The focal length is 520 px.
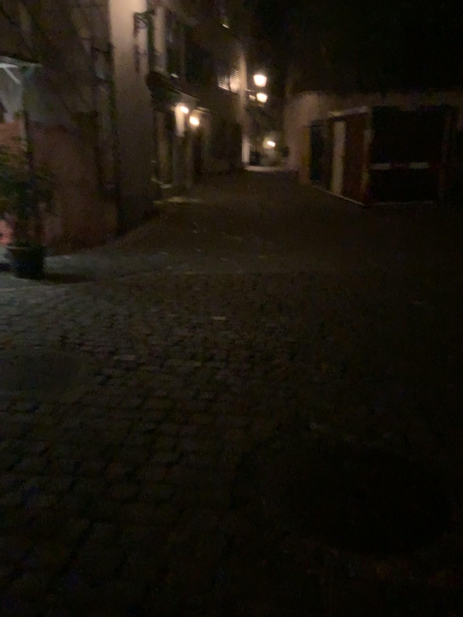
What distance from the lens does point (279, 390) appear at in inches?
128

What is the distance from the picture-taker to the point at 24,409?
9.81 ft

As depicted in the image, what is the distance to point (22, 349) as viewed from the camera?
3.96m

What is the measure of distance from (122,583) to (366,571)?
2.77ft

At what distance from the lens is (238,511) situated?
2.12m

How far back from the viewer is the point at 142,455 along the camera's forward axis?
8.26ft

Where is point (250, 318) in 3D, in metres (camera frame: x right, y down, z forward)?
(0.19, 0.16, 4.93)

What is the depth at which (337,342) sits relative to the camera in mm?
4219

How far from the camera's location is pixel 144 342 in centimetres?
417

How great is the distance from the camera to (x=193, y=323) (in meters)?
4.74

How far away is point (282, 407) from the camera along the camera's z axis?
3.03 metres

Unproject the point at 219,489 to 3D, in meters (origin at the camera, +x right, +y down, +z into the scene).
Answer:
(-0.05, 0.82, 2.26)

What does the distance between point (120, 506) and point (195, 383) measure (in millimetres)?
1271

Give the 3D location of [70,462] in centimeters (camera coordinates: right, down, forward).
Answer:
(-77, 77, 246)

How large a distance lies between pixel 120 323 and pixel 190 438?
2266mm
